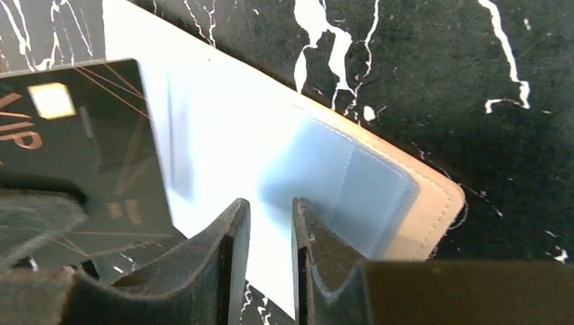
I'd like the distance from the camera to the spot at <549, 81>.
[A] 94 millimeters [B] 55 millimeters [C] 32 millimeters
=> A
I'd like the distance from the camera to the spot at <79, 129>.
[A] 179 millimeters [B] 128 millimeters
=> B
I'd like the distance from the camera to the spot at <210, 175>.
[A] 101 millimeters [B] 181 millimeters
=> B
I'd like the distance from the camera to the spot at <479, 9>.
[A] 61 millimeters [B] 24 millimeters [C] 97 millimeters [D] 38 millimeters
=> C
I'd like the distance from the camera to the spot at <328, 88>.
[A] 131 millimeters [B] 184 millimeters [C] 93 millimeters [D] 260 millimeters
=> A
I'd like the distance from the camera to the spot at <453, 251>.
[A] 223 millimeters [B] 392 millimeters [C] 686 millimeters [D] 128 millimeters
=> D
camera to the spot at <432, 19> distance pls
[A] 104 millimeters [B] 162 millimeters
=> A
